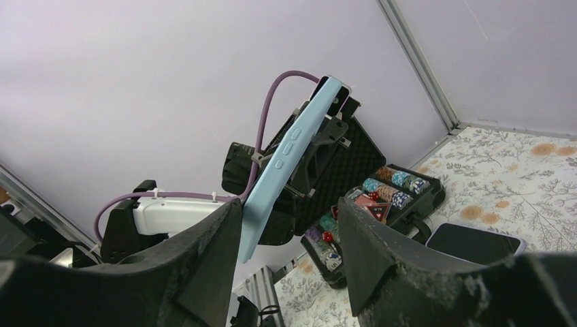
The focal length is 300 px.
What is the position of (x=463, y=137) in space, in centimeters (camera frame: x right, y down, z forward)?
(47.2, -8.1, 80.3)

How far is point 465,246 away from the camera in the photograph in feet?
1.719

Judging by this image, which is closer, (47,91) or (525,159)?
(525,159)

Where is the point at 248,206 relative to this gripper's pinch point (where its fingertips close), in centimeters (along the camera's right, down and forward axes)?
(-2.2, 0.3, 1.2)

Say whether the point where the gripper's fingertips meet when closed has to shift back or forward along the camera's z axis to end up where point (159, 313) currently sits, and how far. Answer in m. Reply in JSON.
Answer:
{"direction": "back", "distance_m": 0.090}

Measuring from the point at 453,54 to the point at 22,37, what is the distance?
1014 millimetres

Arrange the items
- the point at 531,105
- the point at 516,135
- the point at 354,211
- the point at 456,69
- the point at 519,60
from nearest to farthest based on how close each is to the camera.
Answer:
the point at 354,211 < the point at 519,60 < the point at 531,105 < the point at 516,135 < the point at 456,69

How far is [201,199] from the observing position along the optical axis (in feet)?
1.509

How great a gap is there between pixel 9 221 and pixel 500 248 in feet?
3.199

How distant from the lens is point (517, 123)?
701mm

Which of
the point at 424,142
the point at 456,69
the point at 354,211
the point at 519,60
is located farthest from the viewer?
the point at 424,142

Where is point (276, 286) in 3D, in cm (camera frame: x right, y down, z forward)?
(-4.0, 32.3, 79.4)

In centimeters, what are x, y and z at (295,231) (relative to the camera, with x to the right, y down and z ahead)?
(1.2, 17.7, 81.1)

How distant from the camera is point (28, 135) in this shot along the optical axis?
0.707m

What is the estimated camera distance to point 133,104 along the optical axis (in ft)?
2.420

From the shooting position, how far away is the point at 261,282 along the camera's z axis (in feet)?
2.790

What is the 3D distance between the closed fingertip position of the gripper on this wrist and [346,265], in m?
0.047

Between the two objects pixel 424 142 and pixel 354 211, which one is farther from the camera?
pixel 424 142

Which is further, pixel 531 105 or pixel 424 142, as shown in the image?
pixel 424 142

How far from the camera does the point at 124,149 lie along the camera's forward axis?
757mm

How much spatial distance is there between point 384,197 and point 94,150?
73.2 centimetres

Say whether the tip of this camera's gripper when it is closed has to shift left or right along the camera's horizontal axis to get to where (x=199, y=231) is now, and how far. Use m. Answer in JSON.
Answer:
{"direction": "left", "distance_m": 0.029}

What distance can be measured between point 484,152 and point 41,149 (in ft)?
3.550

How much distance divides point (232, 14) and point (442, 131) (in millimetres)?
706

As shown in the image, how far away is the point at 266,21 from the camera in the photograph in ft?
2.470

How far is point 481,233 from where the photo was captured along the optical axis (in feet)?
1.727

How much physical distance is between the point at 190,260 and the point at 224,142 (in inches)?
29.57
